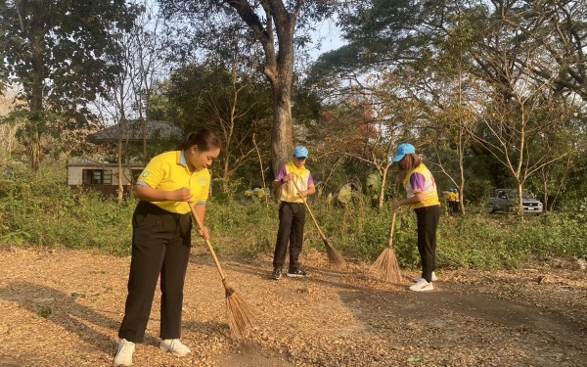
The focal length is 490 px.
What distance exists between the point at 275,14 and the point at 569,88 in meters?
10.9

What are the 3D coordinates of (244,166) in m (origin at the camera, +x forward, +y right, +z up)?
(19.64, -1.99, 0.67)

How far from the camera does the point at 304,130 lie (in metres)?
19.5

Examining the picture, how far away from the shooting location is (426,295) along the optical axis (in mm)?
5371

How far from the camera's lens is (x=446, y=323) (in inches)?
168

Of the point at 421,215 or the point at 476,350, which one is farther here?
the point at 421,215

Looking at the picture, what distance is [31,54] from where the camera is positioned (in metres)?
14.6

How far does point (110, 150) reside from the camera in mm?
16297

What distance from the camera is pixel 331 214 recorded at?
10055 millimetres

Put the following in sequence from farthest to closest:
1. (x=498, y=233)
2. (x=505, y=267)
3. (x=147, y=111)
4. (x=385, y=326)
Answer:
(x=147, y=111), (x=498, y=233), (x=505, y=267), (x=385, y=326)

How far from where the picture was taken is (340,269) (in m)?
6.79

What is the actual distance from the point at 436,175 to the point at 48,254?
22.2 m

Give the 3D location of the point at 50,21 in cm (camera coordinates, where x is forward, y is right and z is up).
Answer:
(1507, -751, 501)

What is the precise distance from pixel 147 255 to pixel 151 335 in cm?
97

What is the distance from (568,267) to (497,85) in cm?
762

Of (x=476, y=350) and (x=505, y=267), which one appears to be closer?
(x=476, y=350)

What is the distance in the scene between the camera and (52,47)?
15.4m

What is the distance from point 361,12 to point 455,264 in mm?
10728

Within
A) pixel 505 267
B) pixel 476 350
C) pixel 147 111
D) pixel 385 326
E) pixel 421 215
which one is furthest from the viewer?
pixel 147 111

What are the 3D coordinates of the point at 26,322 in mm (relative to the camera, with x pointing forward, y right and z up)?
(4227, -2309, -1203)

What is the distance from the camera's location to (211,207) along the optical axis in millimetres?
11656

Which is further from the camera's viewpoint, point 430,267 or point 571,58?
point 571,58

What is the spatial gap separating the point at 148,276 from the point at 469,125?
459 inches
